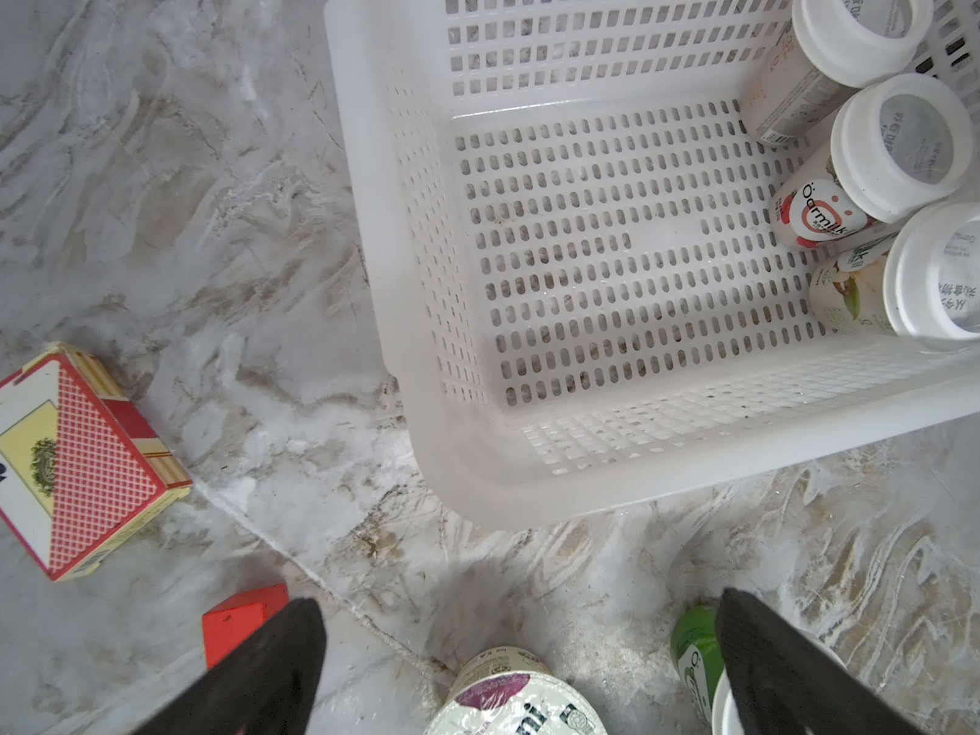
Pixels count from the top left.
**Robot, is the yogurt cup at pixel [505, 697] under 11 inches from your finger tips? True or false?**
True.

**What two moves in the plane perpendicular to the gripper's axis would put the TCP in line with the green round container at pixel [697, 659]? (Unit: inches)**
Right 3.6 inches, down 5.3 inches.

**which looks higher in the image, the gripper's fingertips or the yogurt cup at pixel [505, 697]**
The gripper's fingertips.

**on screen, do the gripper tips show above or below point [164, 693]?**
Above.

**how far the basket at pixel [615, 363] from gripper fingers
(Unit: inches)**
7.2 inches.

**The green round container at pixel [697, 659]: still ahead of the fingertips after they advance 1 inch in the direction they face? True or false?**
True.

